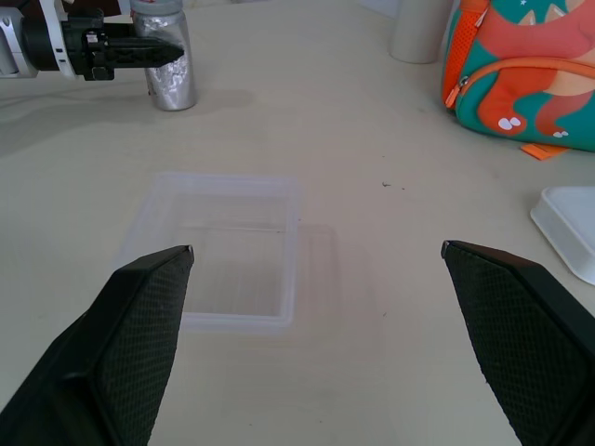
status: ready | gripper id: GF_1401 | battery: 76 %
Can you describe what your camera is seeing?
Two dark gripper fingers are over a pale tabletop with a translucent square plastic item, a silver cylindrical object beside another robot gripper, a teal and orange bag, and a white object at the right edge.
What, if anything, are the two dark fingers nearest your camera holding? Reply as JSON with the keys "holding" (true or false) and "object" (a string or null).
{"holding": false, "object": null}
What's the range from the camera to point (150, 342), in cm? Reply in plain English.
Roughly 7.3 cm.
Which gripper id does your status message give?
GF_1401
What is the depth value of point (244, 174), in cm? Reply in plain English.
The depth is 33.5 cm.
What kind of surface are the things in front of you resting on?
They are on a pale, smooth tabletop.
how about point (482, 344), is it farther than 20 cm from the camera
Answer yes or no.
No
